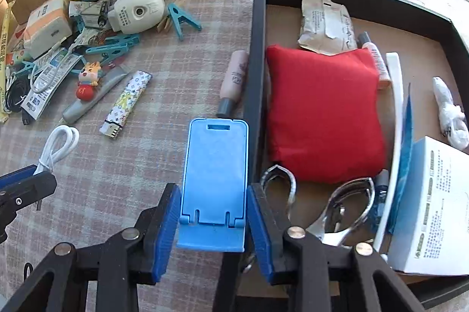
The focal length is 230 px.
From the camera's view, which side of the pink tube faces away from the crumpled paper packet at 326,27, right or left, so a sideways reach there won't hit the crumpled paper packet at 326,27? left
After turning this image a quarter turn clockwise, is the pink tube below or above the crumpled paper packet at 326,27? above
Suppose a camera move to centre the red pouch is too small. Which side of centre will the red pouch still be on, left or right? right
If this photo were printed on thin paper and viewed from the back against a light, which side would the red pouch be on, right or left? left
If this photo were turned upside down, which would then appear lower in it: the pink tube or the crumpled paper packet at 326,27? the crumpled paper packet
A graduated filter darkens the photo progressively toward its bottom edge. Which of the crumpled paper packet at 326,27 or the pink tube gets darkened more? the pink tube
